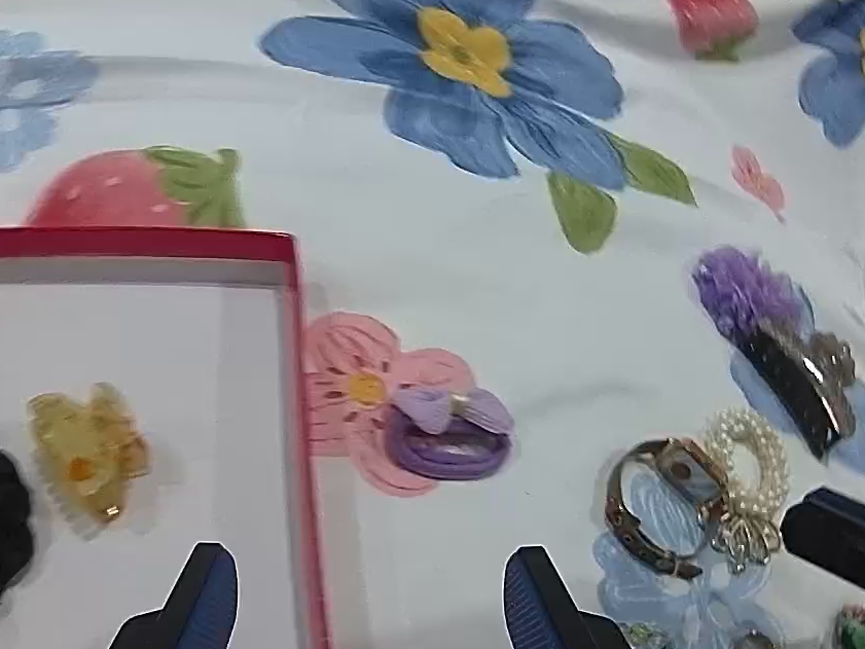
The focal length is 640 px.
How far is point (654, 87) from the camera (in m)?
0.469
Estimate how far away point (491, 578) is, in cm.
21.8
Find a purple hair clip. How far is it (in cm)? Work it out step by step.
Location: (441, 434)
Edge pixels: (447, 479), (449, 391)
Size in pixels = √((449 − 447)² + (479 − 391)²) = 88 px
Actual size ≈ 3.4 cm
Distance from the camera = focal length × actual size / size in pixels = 640 × 3.4 / 88 = 24.7 cm
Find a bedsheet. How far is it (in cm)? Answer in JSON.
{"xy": [493, 12], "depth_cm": 42.2}
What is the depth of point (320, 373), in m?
0.249
